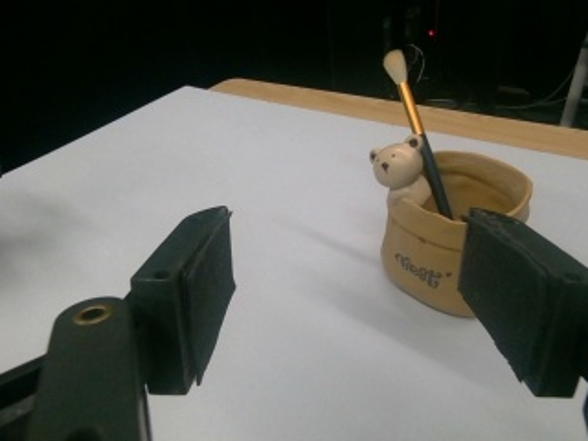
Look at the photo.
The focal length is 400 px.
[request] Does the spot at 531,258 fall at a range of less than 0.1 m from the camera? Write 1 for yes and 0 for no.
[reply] 1
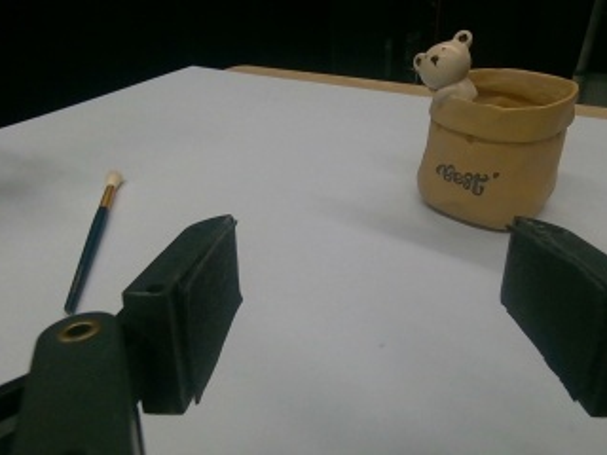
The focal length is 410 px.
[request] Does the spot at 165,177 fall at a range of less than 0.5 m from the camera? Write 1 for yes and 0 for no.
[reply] 1
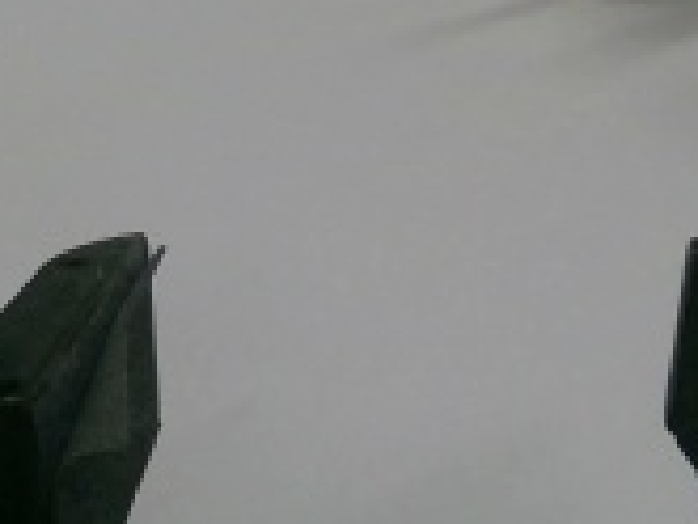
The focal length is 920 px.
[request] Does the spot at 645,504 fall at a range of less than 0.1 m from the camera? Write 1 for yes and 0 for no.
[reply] 0
